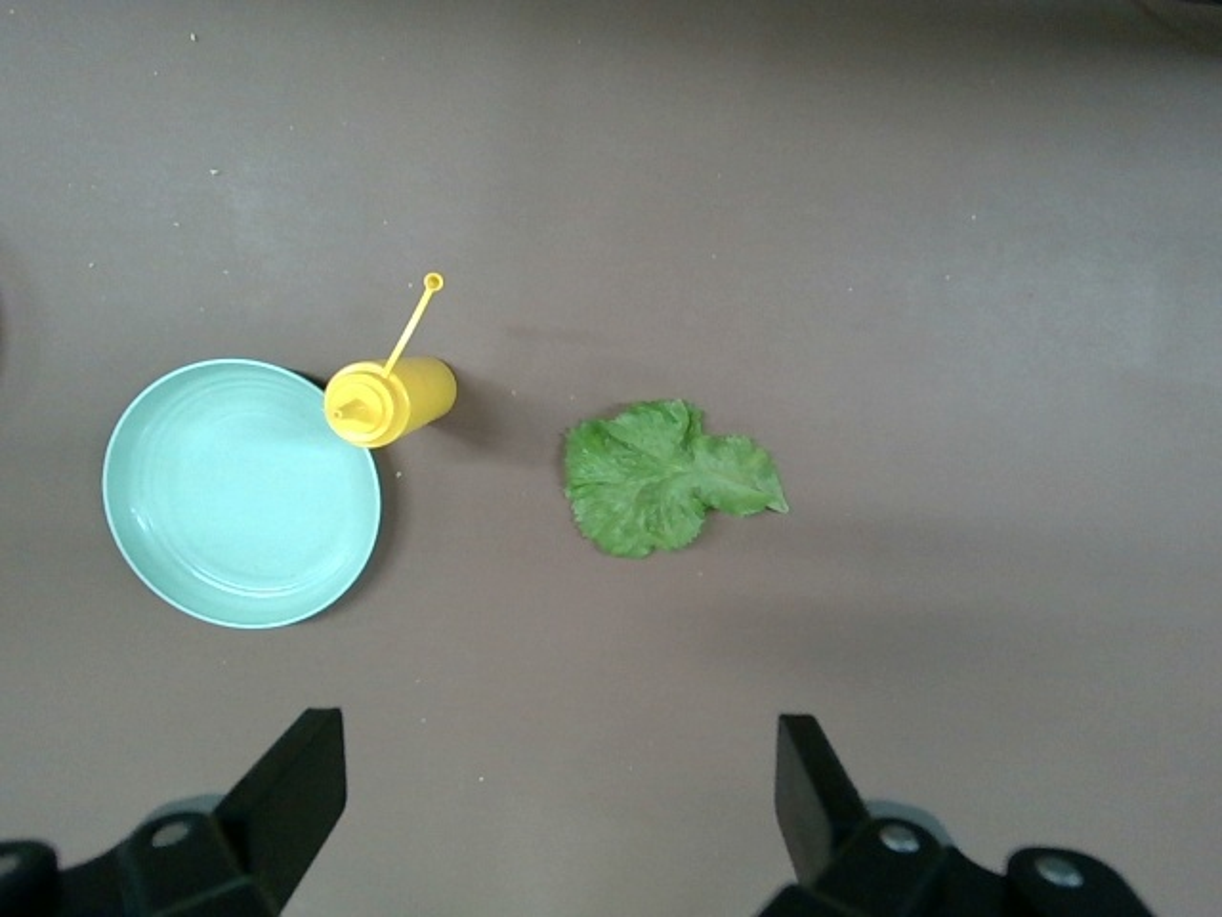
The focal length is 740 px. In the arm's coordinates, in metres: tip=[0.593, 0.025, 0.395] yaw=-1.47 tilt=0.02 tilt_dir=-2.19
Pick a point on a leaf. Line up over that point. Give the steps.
Leaf: pixel (646, 472)
Going straight down, the gripper lands at: (588, 476)
Offset right in the picture ≈ 0.042 m
Offset up in the picture ≈ 0.001 m
Picture right, in the arm's axes = (cos(yaw), sin(yaw)) = (cos(-1.47), sin(-1.47)) = (0.101, -0.995)
Picture up, in the arm's axes = (-sin(yaw), cos(yaw)) = (0.995, 0.101)
Move = offset right * picture right + offset up * picture up = 0.042 * (0.101, -0.995) + 0.001 * (0.995, 0.101) = (0.005, -0.042) m
Goal = tip + move = (0.593, 0.025) + (0.005, -0.042) = (0.598, -0.017) m
Length of the move = sqrt(0.005^2 + (-0.042)^2) = 0.042 m
Lined up before the move (within 0.02 m)? 0.042 >= 0.02, so no
